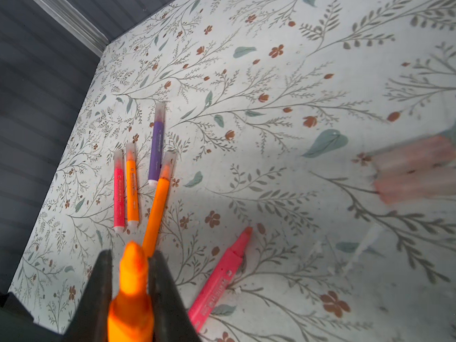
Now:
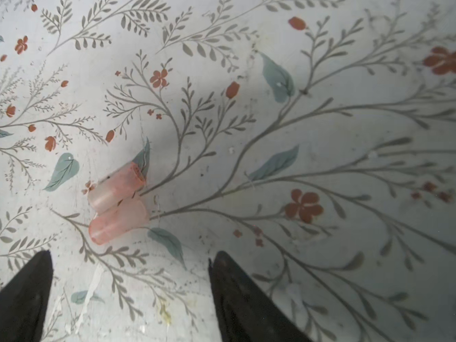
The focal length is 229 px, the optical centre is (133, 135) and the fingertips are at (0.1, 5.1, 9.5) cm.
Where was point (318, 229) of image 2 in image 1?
out of view
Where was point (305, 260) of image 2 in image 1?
out of view
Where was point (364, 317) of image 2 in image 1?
out of view
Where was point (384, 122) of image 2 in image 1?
out of view
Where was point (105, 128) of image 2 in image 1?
[386, 110]
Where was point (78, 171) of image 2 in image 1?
[347, 144]
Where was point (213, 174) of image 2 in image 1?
out of view
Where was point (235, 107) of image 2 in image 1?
out of view
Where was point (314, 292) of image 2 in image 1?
out of view
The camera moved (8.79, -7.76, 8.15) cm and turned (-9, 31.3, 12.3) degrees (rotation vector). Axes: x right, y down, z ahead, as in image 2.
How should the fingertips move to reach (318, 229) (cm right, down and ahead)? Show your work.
In image 1: out of view, so can't triangulate
Depth ≈ 11.2 cm
Right of the camera ≈ 9.1 cm
Down from the camera ≈ 4.3 cm
Offset = (right, down, depth) - fingertips = (9.1, 4.3, 11.2) - (0.1, 5.1, 9.5) = (9.0, -0.8, 1.7) cm
Between the fingers? no
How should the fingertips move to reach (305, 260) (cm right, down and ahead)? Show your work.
In image 1: out of view, so can't triangulate
Depth ≈ 11.1 cm
Right of the camera ≈ 8.4 cm
Down from the camera ≈ 5.7 cm
Offset = (right, down, depth) - fingertips = (8.4, 5.7, 11.1) - (0.1, 5.1, 9.5) = (8.3, 0.6, 1.6) cm
Between the fingers? no
